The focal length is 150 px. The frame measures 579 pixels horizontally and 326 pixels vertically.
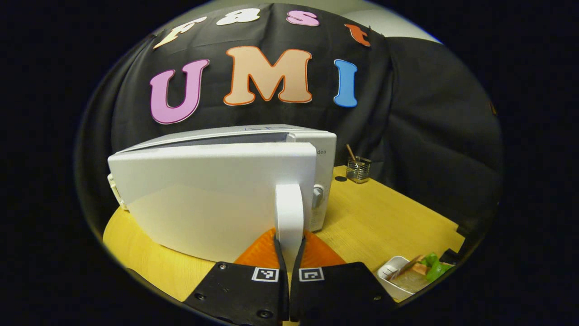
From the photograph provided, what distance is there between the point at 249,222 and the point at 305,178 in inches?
2.81

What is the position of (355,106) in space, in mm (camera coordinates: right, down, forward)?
(319, -325, 596)

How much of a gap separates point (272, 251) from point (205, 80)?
0.598m

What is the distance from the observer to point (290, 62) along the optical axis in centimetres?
43.3

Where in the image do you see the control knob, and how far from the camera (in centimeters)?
(318, 195), 22.9 centimeters

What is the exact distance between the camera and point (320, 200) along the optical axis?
24.3 cm

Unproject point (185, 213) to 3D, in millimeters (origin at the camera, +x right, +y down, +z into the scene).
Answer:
(-108, 56, 114)

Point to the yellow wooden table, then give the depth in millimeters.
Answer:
(384, 217), 317 millimeters

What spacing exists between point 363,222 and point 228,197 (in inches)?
13.35

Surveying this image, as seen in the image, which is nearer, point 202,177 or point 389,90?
point 202,177

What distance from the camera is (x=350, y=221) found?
32.0cm

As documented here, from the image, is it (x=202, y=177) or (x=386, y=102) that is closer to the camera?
(x=202, y=177)

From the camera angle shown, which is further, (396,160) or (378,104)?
(396,160)

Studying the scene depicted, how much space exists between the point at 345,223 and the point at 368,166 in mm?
305

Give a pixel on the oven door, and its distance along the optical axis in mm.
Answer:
[212, 199], 112 mm

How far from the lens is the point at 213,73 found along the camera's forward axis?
375 mm

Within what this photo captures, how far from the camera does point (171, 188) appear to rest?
0.337ft

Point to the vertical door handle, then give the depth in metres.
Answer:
[289,217], 0.100 metres

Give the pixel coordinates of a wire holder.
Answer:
[358, 169]

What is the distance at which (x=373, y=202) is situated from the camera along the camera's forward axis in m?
0.395

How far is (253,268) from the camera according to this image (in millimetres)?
62

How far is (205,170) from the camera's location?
4.04 inches

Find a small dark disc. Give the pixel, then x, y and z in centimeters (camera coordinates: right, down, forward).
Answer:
[341, 178], at (21.7, 6.2, 57.7)
